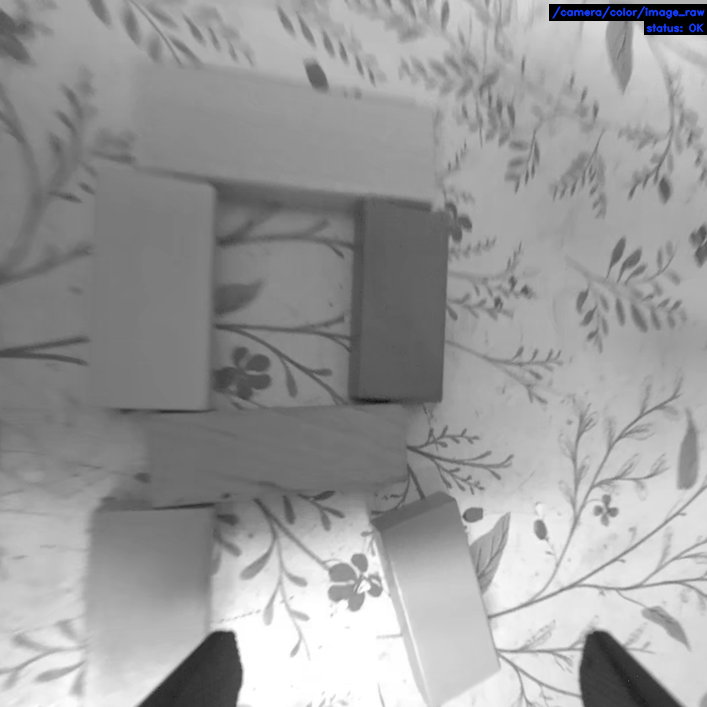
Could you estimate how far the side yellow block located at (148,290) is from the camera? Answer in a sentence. From the lens, the side yellow block located at (148,290) is about 12 centimeters away.
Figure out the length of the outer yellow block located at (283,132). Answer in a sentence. In the real world, the longest dimension of the outer yellow block located at (283,132) is about 9 centimeters.
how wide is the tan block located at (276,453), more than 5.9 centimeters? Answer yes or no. no
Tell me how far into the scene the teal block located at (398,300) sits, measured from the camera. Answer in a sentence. The teal block located at (398,300) has a depth from the camera of 14 centimeters.
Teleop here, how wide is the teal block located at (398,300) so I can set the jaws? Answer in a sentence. The real-world width of the teal block located at (398,300) is close to 3 centimeters.
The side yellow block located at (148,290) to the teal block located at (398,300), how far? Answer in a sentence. The side yellow block located at (148,290) and the teal block located at (398,300) are 7 centimeters apart.
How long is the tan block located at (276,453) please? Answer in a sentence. The actual length of the tan block located at (276,453) is close to 7 centimeters.
